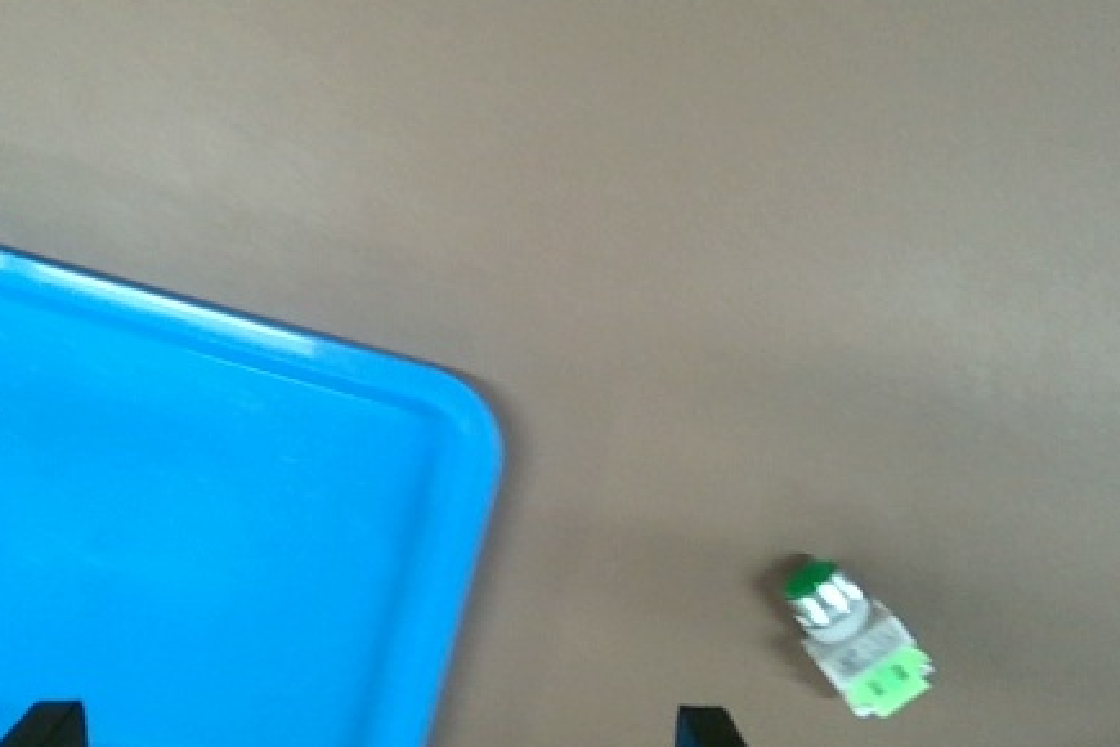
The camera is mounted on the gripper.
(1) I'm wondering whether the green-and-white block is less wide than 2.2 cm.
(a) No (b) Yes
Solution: a
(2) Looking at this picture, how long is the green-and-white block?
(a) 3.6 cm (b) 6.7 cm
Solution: b
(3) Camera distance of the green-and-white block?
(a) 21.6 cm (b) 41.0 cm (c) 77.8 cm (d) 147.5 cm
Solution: b
